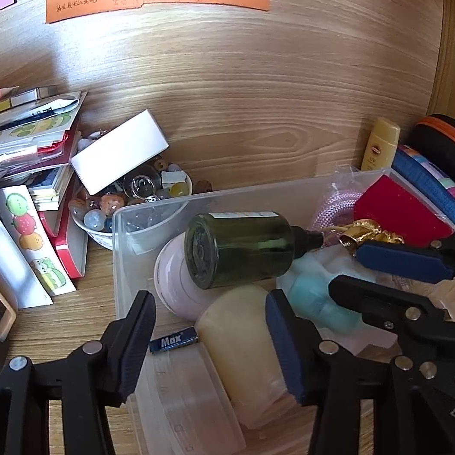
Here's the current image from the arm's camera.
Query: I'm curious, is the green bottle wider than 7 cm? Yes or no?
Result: No
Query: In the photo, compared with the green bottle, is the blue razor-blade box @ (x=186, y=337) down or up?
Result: down
